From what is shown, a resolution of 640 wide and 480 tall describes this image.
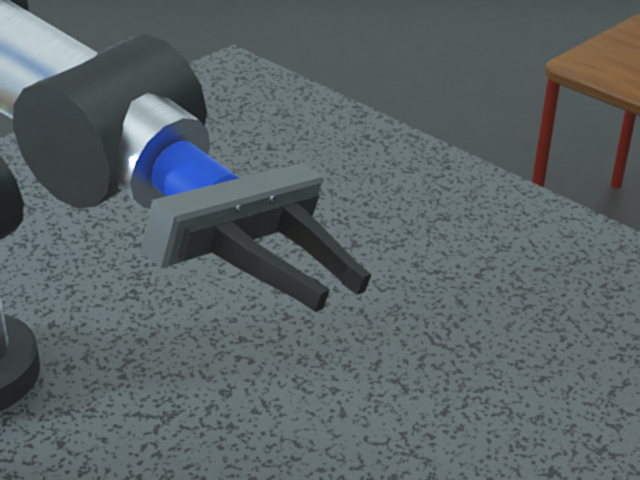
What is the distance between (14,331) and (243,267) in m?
0.46

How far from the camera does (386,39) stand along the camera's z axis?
3.53 m

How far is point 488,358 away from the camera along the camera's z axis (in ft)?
3.82

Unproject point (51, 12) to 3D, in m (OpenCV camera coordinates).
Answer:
(-0.865, -0.733, 3.644)

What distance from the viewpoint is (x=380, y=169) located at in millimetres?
1467

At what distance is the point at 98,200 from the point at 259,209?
12.8 cm

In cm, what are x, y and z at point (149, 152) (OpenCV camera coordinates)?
(-12.2, -6.2, 80.6)

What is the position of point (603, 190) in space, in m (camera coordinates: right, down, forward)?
(0.709, -0.124, 2.829)

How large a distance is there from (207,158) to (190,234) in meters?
0.09

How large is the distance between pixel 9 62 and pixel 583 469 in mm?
617

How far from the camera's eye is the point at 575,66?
7.739ft

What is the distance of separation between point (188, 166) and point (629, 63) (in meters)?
1.77

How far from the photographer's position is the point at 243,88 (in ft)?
5.40

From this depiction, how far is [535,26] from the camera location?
11.930ft

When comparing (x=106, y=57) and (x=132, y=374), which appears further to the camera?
(x=132, y=374)

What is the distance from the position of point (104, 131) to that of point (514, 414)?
1.692ft

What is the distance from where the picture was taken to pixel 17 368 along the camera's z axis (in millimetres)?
1084

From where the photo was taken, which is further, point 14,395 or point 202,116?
point 14,395

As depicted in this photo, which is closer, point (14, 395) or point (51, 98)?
point (51, 98)

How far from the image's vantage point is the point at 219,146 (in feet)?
4.94

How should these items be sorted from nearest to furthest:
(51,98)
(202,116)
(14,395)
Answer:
(51,98) < (202,116) < (14,395)

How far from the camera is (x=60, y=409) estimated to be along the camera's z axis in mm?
1089

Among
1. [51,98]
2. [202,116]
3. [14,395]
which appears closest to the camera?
[51,98]
